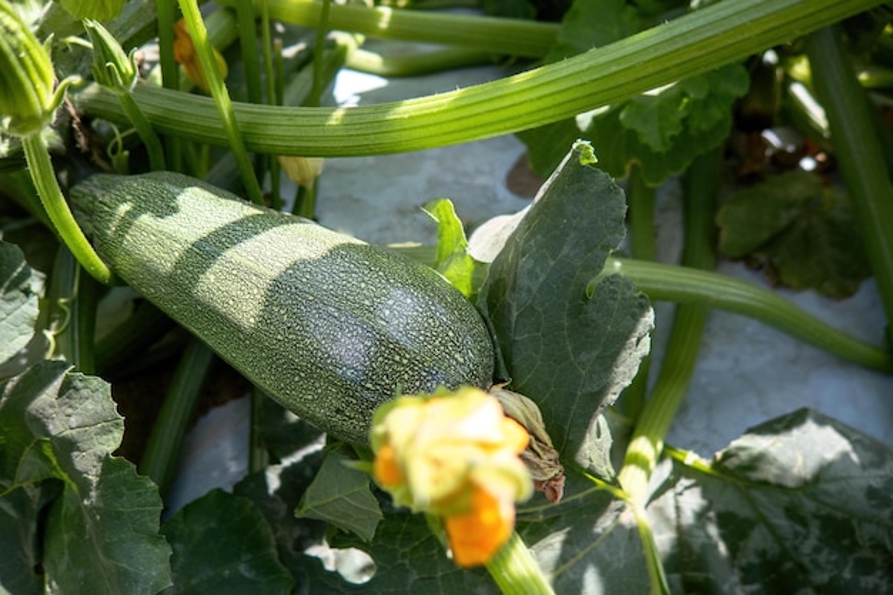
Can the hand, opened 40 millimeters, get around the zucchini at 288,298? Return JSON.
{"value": false}
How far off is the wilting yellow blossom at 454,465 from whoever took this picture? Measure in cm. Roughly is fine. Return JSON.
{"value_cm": 56}
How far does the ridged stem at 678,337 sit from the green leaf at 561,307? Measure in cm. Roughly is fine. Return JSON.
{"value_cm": 18}
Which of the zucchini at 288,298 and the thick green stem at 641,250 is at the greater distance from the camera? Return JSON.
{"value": "thick green stem"}
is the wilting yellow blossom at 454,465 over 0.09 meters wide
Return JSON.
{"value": false}
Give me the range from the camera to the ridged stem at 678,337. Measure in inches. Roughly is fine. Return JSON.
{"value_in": 36}
